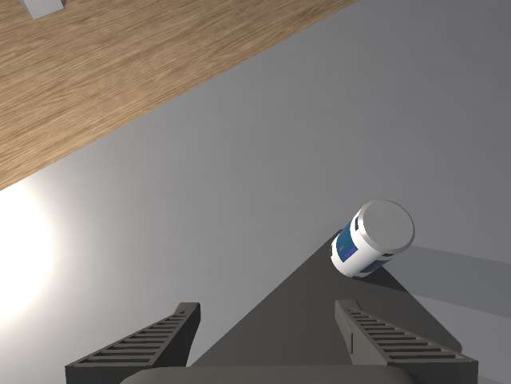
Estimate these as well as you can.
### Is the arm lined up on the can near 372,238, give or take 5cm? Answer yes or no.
No.

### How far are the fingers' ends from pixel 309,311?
That's about 33.5cm.

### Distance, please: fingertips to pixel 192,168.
roughly 41.4cm

